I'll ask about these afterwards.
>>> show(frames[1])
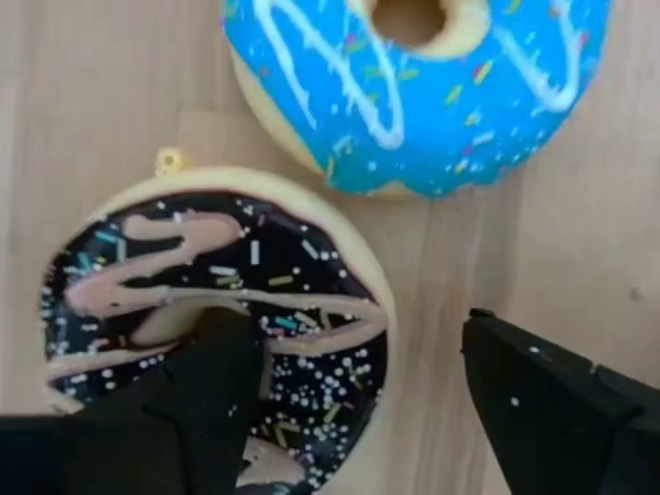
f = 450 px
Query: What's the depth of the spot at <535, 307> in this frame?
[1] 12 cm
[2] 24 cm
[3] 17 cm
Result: 1
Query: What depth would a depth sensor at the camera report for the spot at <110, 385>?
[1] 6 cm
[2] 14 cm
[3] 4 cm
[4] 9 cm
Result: 4
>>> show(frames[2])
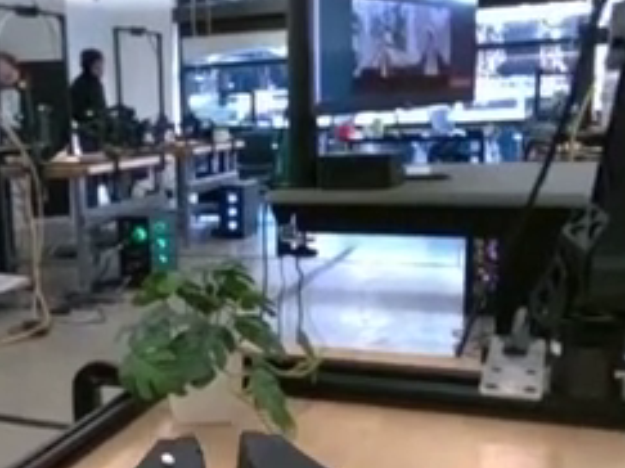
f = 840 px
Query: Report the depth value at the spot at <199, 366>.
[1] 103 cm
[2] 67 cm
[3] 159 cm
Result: 2
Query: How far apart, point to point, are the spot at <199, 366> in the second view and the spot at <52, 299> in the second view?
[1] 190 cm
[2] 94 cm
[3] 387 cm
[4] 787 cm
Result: 3
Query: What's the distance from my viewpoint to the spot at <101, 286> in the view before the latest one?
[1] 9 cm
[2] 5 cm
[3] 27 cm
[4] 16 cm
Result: 1
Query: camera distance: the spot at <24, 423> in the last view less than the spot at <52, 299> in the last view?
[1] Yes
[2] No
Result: 1
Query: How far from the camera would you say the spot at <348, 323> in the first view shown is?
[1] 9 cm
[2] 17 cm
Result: 1
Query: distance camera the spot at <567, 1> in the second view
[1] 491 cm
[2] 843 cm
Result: 1
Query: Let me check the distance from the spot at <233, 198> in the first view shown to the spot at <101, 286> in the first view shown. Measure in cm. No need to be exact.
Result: 3 cm
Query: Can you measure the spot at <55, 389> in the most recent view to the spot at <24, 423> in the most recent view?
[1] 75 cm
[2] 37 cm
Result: 2
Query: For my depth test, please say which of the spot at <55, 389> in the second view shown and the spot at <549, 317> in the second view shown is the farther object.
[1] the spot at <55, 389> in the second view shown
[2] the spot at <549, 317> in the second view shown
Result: 1
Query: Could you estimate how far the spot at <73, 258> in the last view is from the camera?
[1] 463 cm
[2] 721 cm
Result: 1
